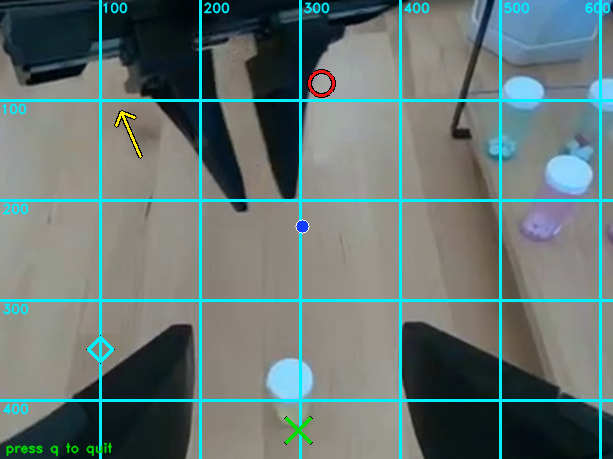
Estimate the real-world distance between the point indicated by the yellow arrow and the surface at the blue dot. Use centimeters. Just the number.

23.5

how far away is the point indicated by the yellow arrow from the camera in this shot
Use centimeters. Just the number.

55.7

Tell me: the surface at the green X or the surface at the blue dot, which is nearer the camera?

surface at the green X

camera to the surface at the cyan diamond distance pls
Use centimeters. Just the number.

40.3

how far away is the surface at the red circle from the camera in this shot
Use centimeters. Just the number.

57.8

